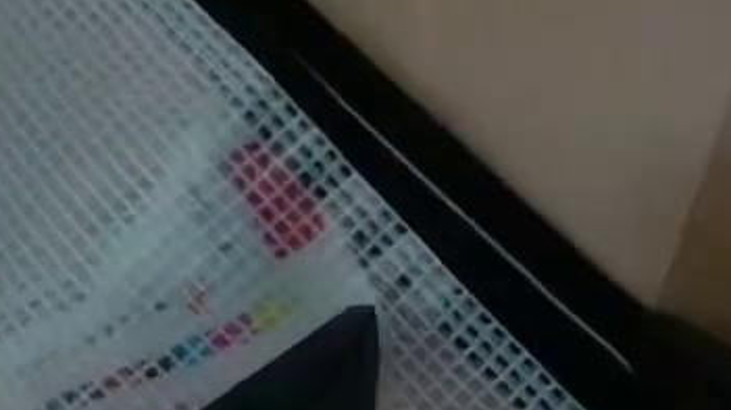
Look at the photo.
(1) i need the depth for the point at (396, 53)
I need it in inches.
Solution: 4.4 inches
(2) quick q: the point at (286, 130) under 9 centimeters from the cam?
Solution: no
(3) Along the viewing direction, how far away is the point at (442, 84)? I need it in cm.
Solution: 10.9 centimeters
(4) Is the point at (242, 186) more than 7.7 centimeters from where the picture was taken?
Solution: yes
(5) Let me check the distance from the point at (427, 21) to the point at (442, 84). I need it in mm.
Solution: 10 millimeters
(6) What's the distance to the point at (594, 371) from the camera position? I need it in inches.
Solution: 3.9 inches
